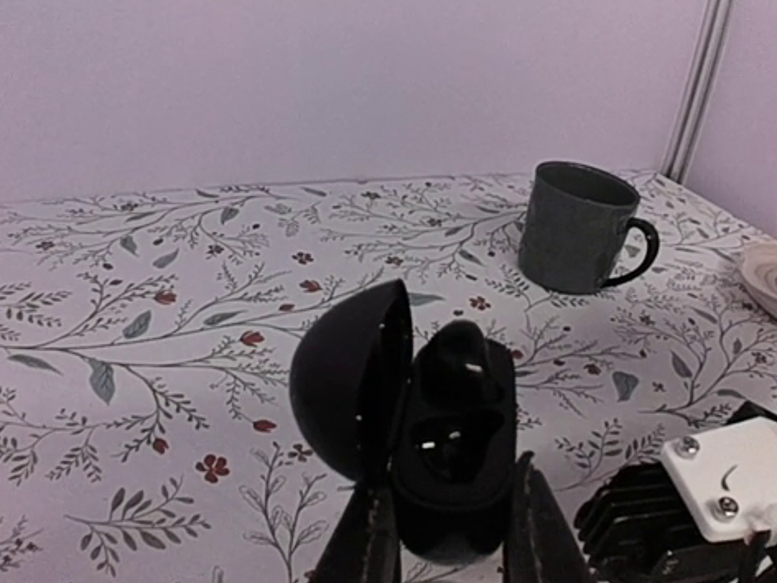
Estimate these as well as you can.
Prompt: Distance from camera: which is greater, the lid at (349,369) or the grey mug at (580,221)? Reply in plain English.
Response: Given the lid at (349,369) and the grey mug at (580,221), the farther one from the lens is the grey mug.

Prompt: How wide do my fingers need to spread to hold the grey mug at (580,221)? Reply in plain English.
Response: A grasp on the grey mug at (580,221) requires a jaw opening of about 11.1cm.

